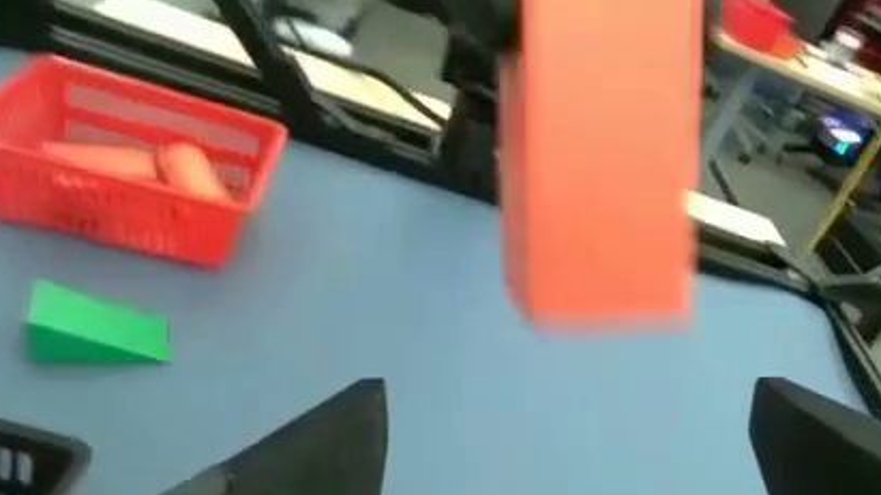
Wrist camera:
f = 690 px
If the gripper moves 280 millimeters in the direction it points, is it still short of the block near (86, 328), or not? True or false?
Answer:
false
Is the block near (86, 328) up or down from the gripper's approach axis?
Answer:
down
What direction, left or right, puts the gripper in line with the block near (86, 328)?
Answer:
left
